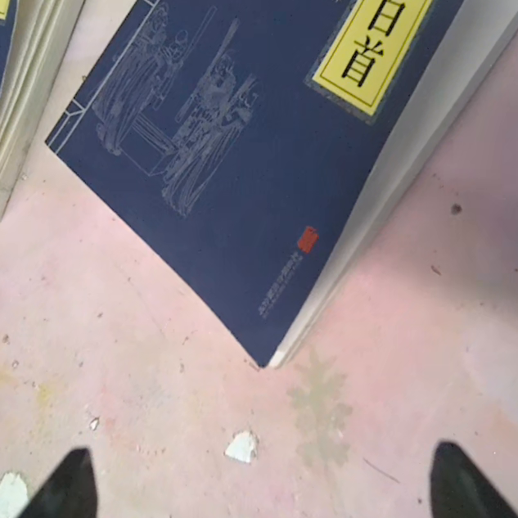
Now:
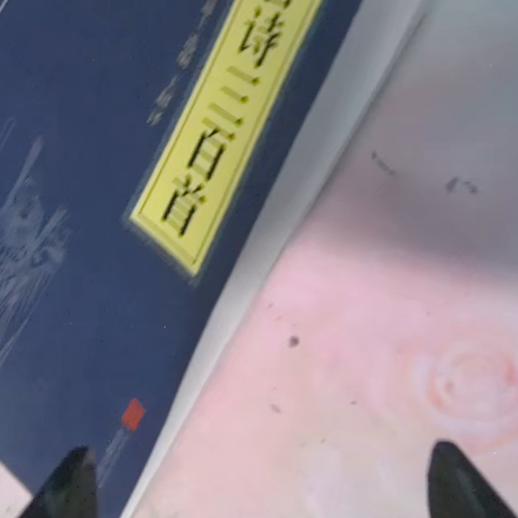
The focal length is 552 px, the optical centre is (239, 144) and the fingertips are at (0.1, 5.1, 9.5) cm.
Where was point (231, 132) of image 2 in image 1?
out of view
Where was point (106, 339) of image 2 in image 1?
[285, 180]
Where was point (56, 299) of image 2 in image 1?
[242, 150]
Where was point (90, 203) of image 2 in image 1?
[276, 71]
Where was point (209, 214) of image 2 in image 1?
[386, 63]
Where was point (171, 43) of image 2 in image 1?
out of view
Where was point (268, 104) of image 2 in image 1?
out of view
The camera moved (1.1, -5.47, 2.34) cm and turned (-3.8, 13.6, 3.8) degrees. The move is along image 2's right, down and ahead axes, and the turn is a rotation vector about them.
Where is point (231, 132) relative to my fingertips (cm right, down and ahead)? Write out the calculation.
Same point in image 1: out of view, so can't triangulate
Depth by eye: about 16.7 cm
Right of the camera = (x - centre x) * depth / focal length = (231 - 239) * 16.7 / 552 = -0.2 cm
Down from the camera = (y - centre y) * depth / focal length = (132 - 144) * 16.7 / 552 = -0.4 cm
From the fingertips = (right, down, depth) - fingertips = (-0.2, -0.4, 16.7) - (0.1, 5.1, 9.5) = (-0.3, -5.5, 7.2) cm
Between the fingers? no
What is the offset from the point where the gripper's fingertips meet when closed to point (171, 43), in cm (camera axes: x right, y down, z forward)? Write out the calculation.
Same point in image 1: out of view, so can't triangulate
Depth by eye: about 18.1 cm
Right of the camera: about -2.2 cm
Down from the camera: about -3.1 cm
From the fingertips = (right, down, depth) - fingertips = (-2.2, -3.1, 18.1) - (0.1, 5.1, 9.5) = (-2.3, -8.2, 8.6) cm
Between the fingers? no
